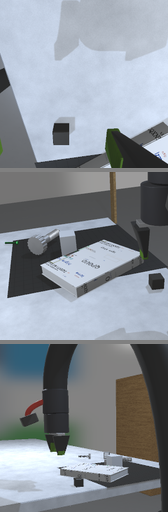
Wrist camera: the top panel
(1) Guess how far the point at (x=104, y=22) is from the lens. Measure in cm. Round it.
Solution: 16 cm
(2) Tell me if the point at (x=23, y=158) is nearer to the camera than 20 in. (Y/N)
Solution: N
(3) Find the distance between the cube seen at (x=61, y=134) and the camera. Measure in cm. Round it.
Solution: 17 cm
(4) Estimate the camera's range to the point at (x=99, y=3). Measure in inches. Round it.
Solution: 6 in
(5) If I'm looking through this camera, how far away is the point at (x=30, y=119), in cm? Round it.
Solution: 18 cm
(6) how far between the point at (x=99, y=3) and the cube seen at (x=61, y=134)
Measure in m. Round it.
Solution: 0.15 m
